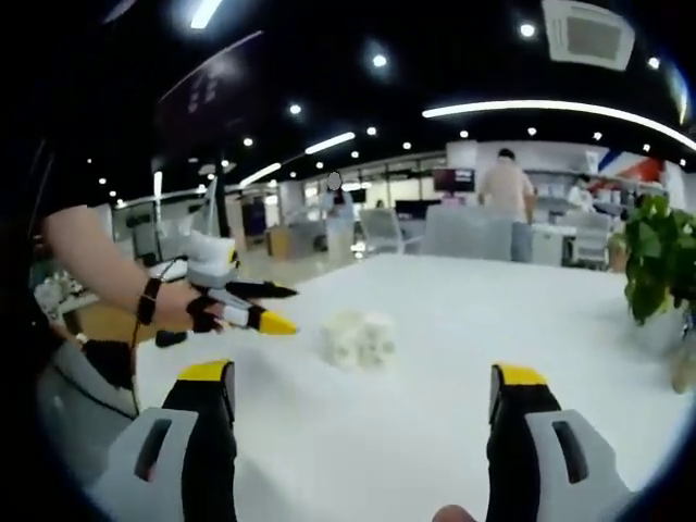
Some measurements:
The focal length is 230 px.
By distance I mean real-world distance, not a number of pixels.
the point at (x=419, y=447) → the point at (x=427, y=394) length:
0.09 m
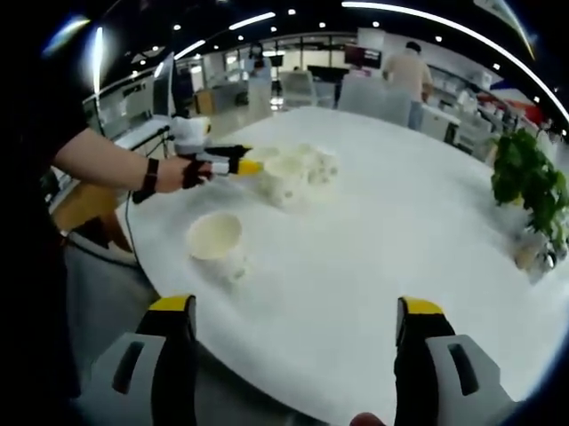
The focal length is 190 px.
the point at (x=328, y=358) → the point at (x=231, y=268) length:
0.16 m
